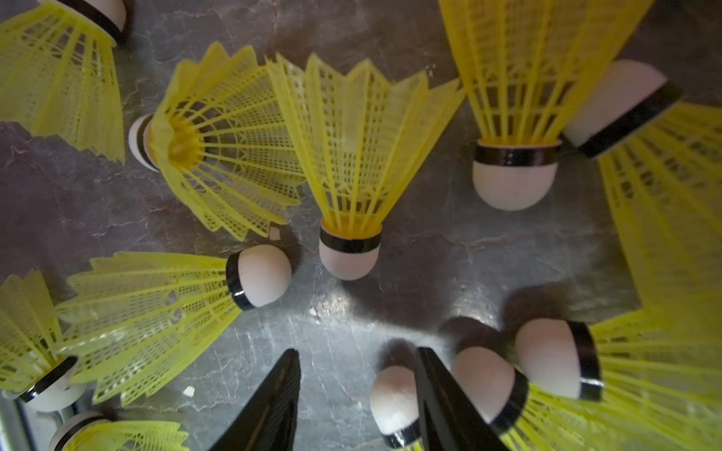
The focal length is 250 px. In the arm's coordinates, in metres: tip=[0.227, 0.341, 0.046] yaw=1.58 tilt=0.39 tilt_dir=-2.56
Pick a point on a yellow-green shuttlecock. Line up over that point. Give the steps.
Yellow-green shuttlecock: pixel (58, 79)
Where the gripper would land: (373, 317)
Offset right in the image ≈ -0.126 m
Offset up in the image ≈ 0.103 m
Image right, in the arm's axes = (cos(yaw), sin(yaw)) = (cos(1.58), sin(1.58)) = (-0.009, 1.000)
Image up, in the arm's axes = (-sin(yaw), cos(yaw)) = (-1.000, -0.009)
Move = offset right × image right + offset up × image up = -0.126 × (-0.009, 1.000) + 0.103 × (-1.000, -0.009) = (-0.102, -0.127) m
Target = tip + move = (0.227, 0.341) + (-0.102, -0.127) = (0.125, 0.214) m
Length of the move = √((-0.102)² + (-0.127)²) = 0.163 m
Lined up to begin with (within 0.02 m)? 0.163 ≥ 0.02, so no
